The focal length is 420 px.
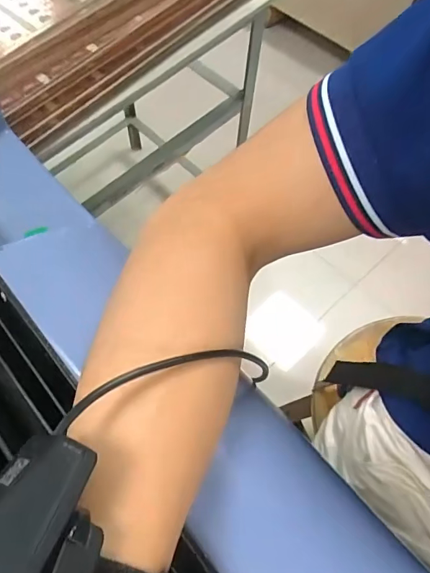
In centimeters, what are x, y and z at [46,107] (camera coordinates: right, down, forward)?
(-23.6, -24.7, 56.6)

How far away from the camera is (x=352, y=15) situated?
5.278 feet

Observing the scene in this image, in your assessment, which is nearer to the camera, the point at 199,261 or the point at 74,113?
the point at 199,261

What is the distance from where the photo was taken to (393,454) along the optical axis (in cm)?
41.5

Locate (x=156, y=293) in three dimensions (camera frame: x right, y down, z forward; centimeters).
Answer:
(-3.0, 0.4, 20.7)

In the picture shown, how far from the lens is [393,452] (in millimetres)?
415

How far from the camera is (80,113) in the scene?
23.77 inches

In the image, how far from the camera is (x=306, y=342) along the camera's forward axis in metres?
1.077

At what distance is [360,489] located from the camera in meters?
0.424

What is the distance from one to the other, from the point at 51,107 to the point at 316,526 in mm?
579

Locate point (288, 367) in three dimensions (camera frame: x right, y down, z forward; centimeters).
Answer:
(17.3, 20.2, 107.6)

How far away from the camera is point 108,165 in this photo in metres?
1.444

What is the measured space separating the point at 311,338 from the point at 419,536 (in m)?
0.693

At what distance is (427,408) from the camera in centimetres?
40.7

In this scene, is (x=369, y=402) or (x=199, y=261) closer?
(x=199, y=261)

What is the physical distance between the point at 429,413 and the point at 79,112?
0.566 metres

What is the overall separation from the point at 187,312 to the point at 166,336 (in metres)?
0.018

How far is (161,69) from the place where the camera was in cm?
67.1

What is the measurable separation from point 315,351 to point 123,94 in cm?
73.7

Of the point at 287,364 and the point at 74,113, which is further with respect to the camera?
the point at 287,364

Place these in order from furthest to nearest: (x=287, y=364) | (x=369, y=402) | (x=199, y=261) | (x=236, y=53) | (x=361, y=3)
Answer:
(x=361, y=3)
(x=287, y=364)
(x=236, y=53)
(x=369, y=402)
(x=199, y=261)

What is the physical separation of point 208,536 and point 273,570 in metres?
0.037

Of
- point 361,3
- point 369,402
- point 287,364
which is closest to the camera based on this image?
point 369,402
